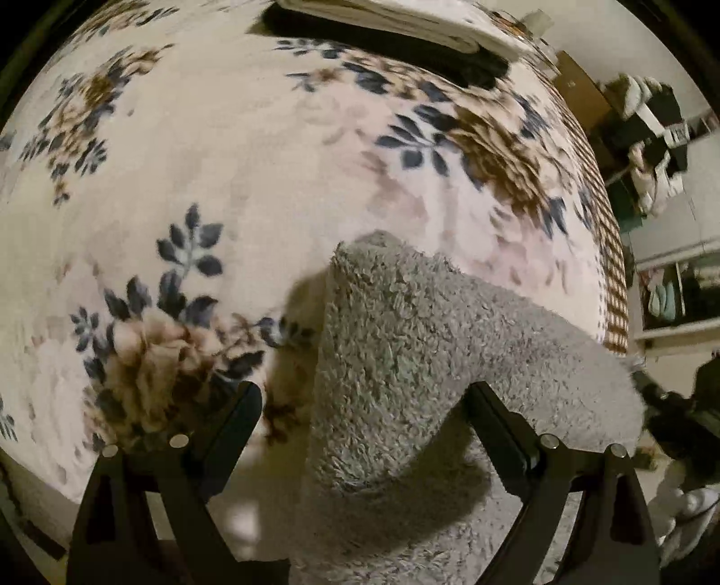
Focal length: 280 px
Query: Of the point at (286, 296) and the point at (581, 167), which has the smaller depth?
Result: The point at (286, 296)
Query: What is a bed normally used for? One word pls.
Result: Sleeping
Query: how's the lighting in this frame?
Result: Warm and uneven, with visible shadows
Query: So how far away from us is the point at (406, 340) in this picture?
Result: 10.6 centimetres
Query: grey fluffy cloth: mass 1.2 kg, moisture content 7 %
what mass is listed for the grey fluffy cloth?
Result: The grey fluffy cloth is listed at 1.2 kg.
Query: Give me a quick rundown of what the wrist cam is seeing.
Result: A fluffy grey cloth lies on a pale bed-like surface covered with a floral print, with dark gripper jaws in the foreground. Folded dark and light fabrics sit at the far edge. Off to the right are a cluttered area and an open compartment with items inside.
Query: Find the distance between the point at (406, 340) and the point at (411, 71).
Result: 33.4 centimetres
